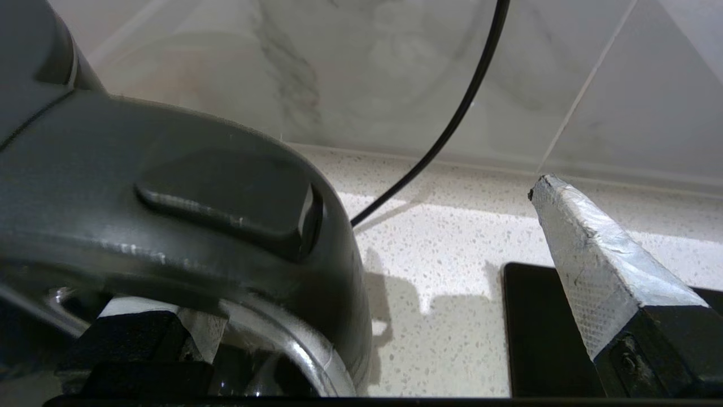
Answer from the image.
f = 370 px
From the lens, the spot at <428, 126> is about 30.3 cm away.
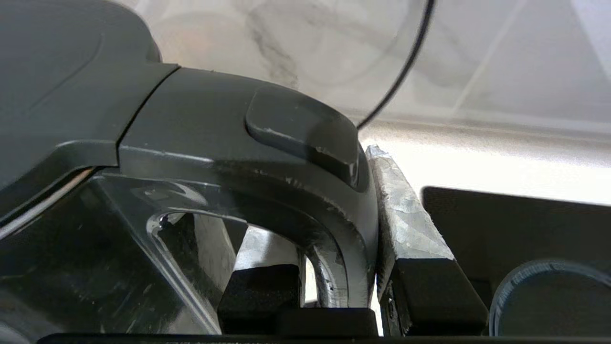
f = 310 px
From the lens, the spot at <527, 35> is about 28.6 cm away.
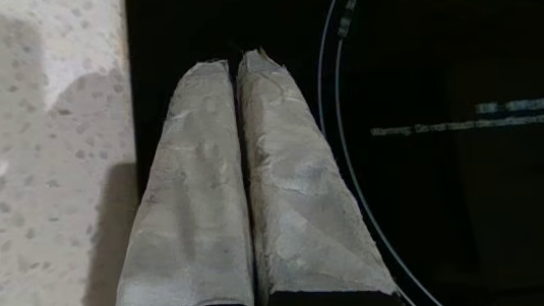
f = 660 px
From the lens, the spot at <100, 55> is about 21.6 cm away.
